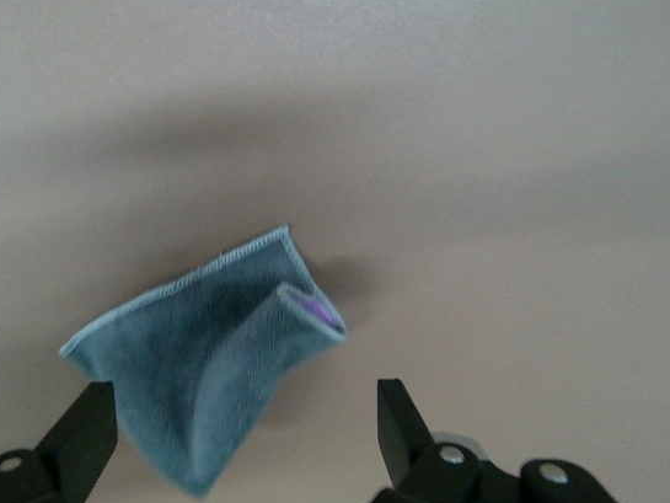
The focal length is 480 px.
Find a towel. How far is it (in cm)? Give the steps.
Location: (196, 353)
Edge pixels: (123, 428), (309, 276)
Apparent size = sqrt((309 - 123)**2 + (428 - 276)**2) = 240 px
Actual size ~ 15.4 cm
Depth = focal length * actual size / apparent size = 480 * 15.4 / 240 = 30.8 cm
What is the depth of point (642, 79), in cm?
25.3
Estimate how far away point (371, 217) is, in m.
0.284
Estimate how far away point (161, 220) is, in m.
0.288
